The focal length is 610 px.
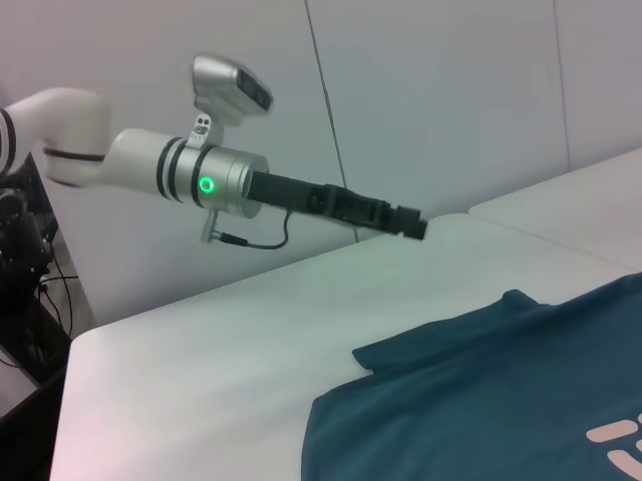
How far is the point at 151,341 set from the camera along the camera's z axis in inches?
29.72

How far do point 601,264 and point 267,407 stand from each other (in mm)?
393

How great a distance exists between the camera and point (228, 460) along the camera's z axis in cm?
49.1

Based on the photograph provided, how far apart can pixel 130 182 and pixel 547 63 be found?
28.73 inches

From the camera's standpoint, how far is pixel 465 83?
0.939 meters

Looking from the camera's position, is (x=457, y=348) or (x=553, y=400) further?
(x=457, y=348)

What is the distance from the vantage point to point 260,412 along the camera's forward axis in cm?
54.6

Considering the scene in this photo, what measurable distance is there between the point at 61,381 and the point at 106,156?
37.3 centimetres

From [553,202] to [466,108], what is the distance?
0.196 meters

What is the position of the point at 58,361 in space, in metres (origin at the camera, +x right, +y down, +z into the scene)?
(-0.791, 0.350, 1.809)

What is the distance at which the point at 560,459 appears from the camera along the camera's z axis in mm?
405

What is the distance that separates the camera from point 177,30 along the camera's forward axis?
31.33 inches

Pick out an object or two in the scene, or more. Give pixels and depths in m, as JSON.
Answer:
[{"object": "shirt", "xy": [482, 400], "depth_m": 0.485}]

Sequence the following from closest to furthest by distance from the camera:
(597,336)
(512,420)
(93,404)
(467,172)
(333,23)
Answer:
(512,420) → (597,336) → (93,404) → (333,23) → (467,172)

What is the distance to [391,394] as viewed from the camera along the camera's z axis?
51.8 centimetres

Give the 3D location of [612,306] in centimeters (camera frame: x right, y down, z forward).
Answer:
(26.8, 6.0, 57.7)

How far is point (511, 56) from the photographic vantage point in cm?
94.9

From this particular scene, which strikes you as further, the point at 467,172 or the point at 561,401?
the point at 467,172
